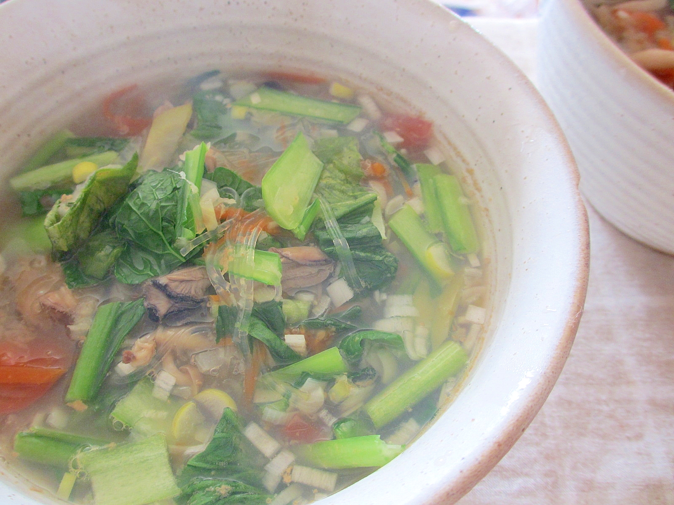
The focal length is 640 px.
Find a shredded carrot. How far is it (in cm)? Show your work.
Location: (252, 373)
Edges: (245, 409), (259, 341)
Size in pixels = √((259 − 245)² + (409 − 341)²) = 69 px
Physical size ≈ 1.6 cm
Depth = focal length × physical size / size in pixels = 640 × 1.6 / 69 = 14.8 cm
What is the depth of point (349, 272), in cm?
15.4
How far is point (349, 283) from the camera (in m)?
0.155
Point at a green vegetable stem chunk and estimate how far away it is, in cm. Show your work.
Location: (291, 183)
Edges: (279, 225), (304, 136)
Size in pixels = √((304 − 279)² + (225 − 136)²) = 92 px
Physical size ≈ 2.3 cm
Depth = focal length × physical size / size in pixels = 640 × 2.3 / 92 = 16.0 cm
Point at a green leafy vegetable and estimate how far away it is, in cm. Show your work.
Location: (149, 227)
Edges: (137, 283), (165, 170)
Size in pixels = √((165 − 137)² + (283 − 170)²) = 116 px
Physical size ≈ 2.7 cm
Depth = focal length × physical size / size in pixels = 640 × 2.7 / 116 = 14.9 cm
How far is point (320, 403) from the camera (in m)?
0.144
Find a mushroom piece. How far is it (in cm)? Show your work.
Location: (176, 292)
Edges: (145, 306), (208, 278)
Size in pixels = √((208 − 145)² + (306 − 278)²) = 69 px
Physical size ≈ 1.6 cm
Depth = focal length × physical size / size in pixels = 640 × 1.6 / 69 = 14.8 cm
